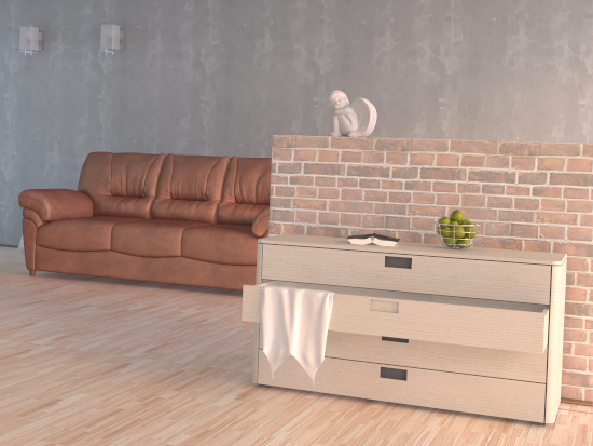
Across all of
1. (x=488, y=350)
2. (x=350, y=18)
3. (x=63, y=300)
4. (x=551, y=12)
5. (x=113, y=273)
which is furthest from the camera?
(x=350, y=18)

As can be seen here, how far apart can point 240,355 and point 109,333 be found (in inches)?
32.0

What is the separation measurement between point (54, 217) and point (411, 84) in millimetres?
3061

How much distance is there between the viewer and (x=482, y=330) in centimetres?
348

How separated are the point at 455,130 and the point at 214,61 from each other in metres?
2.20

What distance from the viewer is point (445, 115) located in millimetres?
7792

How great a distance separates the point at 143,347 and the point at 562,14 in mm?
4517

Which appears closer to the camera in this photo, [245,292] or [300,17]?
[245,292]

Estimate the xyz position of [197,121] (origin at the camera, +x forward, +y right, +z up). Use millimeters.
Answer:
(8468, -880, 905)

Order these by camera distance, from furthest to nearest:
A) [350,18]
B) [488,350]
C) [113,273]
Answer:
1. [350,18]
2. [113,273]
3. [488,350]

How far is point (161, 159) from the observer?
7578mm

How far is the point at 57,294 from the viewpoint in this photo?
6.26 meters

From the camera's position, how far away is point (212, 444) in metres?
3.17

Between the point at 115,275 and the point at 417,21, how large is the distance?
3203 mm

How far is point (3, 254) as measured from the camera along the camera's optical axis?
27.8ft

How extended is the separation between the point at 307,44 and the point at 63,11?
247cm

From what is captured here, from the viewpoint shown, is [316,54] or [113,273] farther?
[316,54]

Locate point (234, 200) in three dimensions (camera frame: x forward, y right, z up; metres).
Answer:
(7.29, -0.47, 0.17)

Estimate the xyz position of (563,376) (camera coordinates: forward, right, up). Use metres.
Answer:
(4.05, 1.08, -0.62)

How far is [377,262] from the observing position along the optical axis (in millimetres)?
3798

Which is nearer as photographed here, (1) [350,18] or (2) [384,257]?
(2) [384,257]

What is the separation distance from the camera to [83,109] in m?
8.82

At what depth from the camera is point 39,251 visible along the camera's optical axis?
702cm
